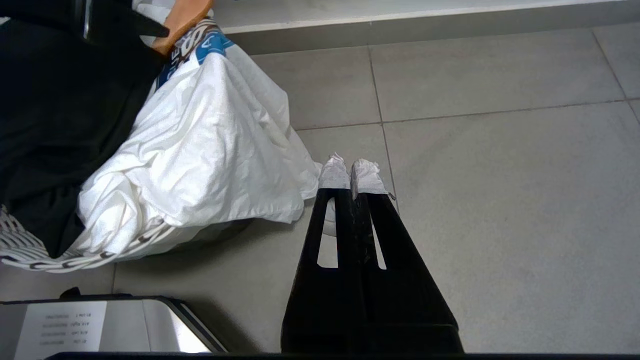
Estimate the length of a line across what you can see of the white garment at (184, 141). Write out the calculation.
Real span ≈ 17.7 cm
Edges: (172, 74), (200, 226)
Span in the image = √((200 - 172)² + (226 - 74)²) = 155 px
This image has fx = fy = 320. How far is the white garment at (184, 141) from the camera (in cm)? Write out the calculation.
Distance from the camera = focal length × real span / span in the image = 320 × 17.7 / 155 = 36.5 cm
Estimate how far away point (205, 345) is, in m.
0.397
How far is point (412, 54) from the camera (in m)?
0.858
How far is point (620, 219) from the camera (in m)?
0.701
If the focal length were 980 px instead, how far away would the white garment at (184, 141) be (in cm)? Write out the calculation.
Distance from the camera = focal length × real span / span in the image = 980 × 17.7 / 155 = 111.9 cm
